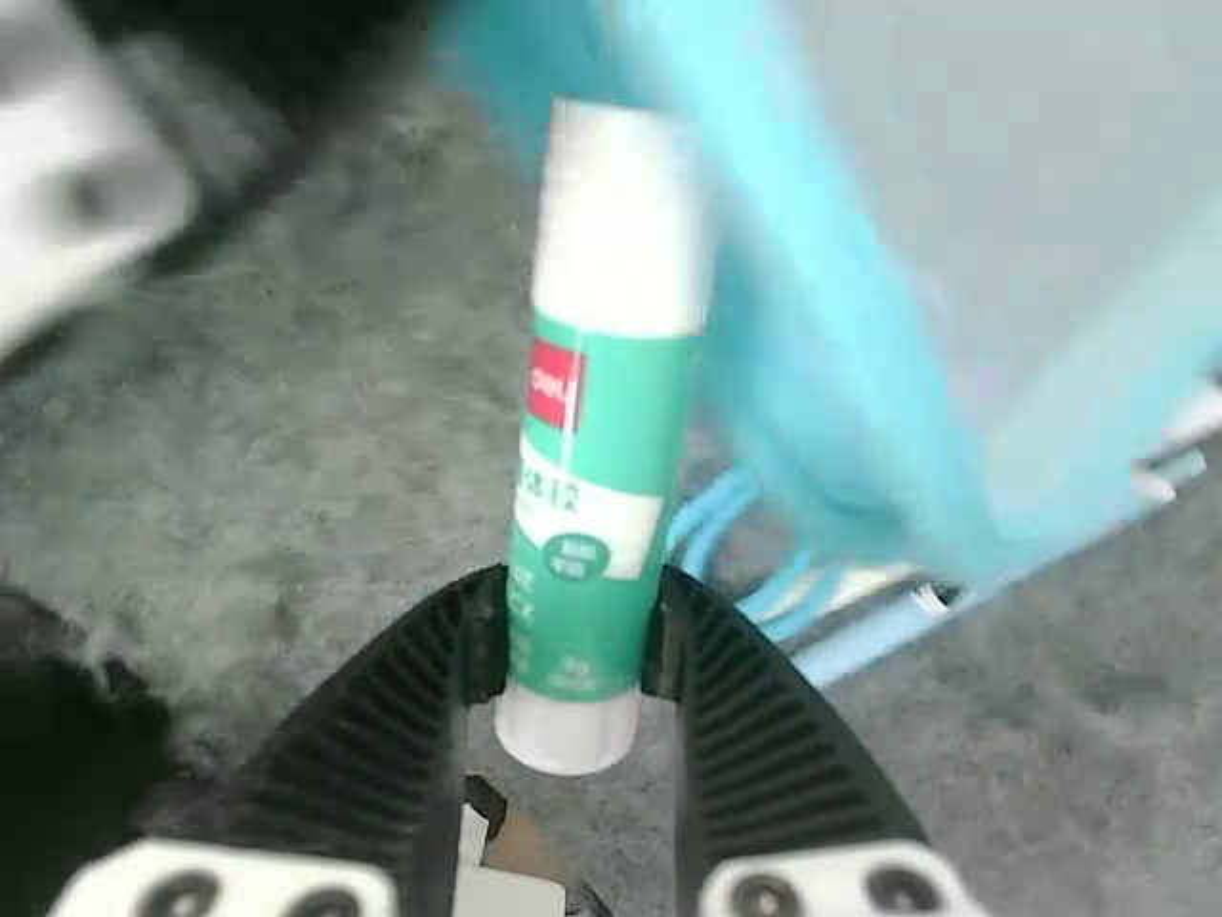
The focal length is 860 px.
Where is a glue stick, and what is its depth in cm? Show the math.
Location: (594, 516)
Edge pixels: (574, 774), (637, 110)
Span in the image = √((637 − 574)² + (774 − 110)²) = 667 px
True span ≈ 9.8 cm
Distance = focal length × true span / span in the image = 860 × 9.8 / 667 = 12.6 cm
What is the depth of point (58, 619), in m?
0.235
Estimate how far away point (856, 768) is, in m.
0.092
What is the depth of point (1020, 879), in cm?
26.6
